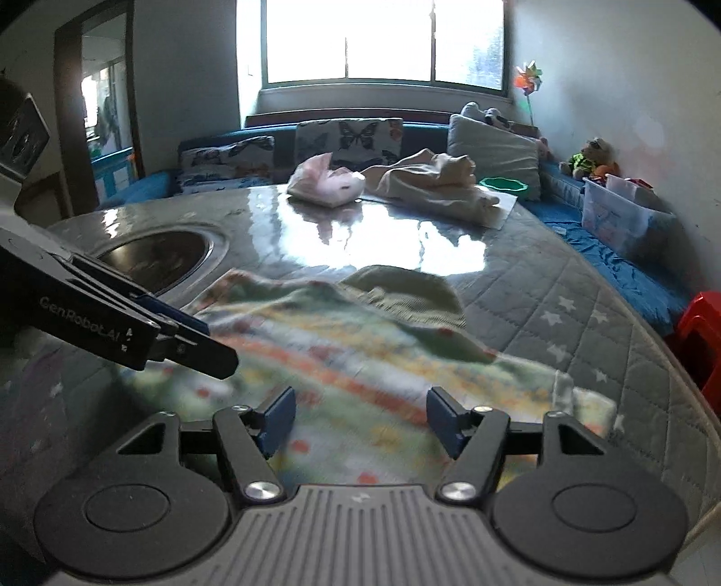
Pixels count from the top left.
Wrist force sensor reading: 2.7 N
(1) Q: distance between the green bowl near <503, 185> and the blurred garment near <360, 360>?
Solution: 175.9 centimeters
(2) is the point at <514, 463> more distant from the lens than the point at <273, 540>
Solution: yep
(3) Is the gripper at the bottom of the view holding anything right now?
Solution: It doesn't appear to be holding anything.
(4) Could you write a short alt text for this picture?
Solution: A robot gripper faces a colorful patterned cloth lying on a grey covered table in a bright room.
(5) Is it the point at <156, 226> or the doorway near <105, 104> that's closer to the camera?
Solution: the point at <156, 226>
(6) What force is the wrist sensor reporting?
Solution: The wrist force sensor is reporting 2.7 N.
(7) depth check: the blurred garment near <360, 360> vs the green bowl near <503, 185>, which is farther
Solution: the green bowl
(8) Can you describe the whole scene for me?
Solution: A multicolored patterned cloth lies on a table with a grey quilted, star-patterned cover, with black gripper jaws in front and another robotic arm reaching in from the left. Farther back on the table are a pale plastic bag, a beige cloth and a green dish. Behind it are a blue seat with cushions, some stuffed toys, a clear plastic bin and a bright window.
